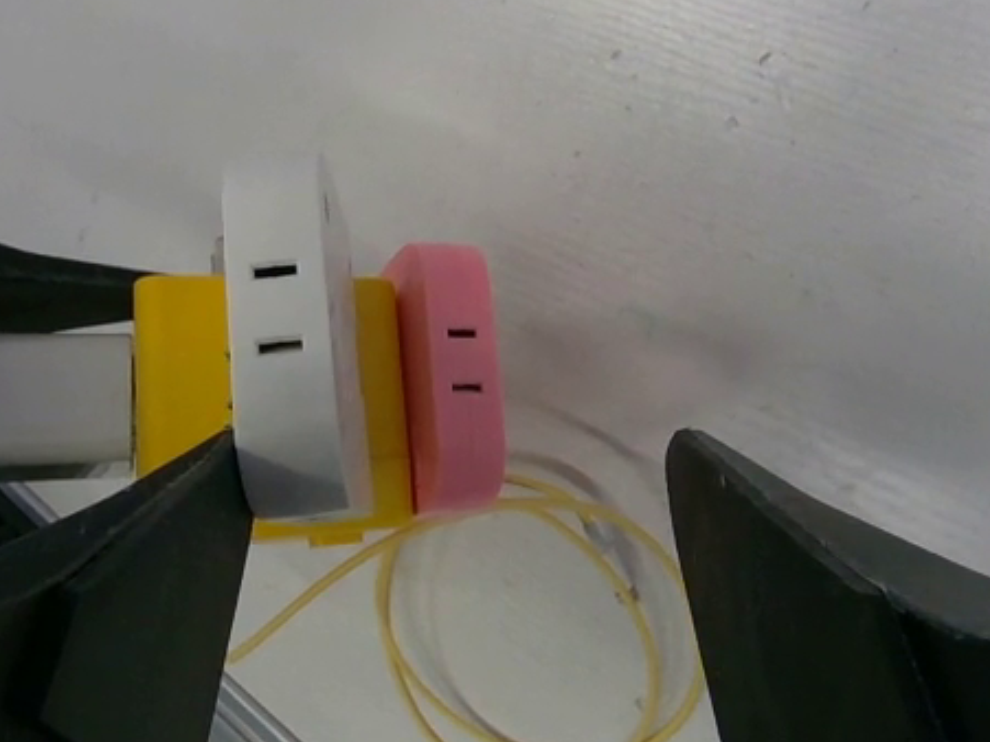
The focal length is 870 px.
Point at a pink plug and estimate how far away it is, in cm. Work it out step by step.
Location: (440, 279)
Edges: (431, 244), (468, 505)
Size in pixels = sqrt((468 - 431)^2 + (505 - 244)^2) = 264 px
Actual size: about 5.7 cm
Distance = focal length * actual size / size in pixels = 870 * 5.7 / 264 = 18.8 cm
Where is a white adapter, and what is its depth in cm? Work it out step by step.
Location: (299, 400)
Edges: (275, 160), (308, 517)
Size in pixels = sqrt((308 - 275)^2 + (517 - 160)^2) = 359 px
Actual size: about 6.2 cm
Distance = focal length * actual size / size in pixels = 870 * 6.2 / 359 = 15.0 cm
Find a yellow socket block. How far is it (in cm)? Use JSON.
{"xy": [181, 310], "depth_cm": 18.4}
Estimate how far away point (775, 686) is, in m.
0.099
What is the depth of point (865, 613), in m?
0.077
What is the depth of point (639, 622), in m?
0.267
